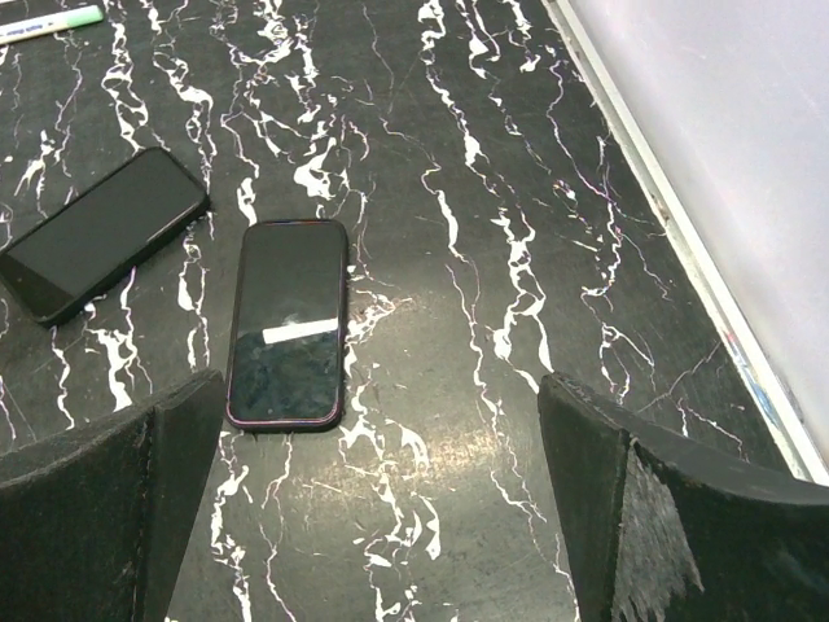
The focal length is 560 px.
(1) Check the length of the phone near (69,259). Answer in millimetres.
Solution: About 150 mm.
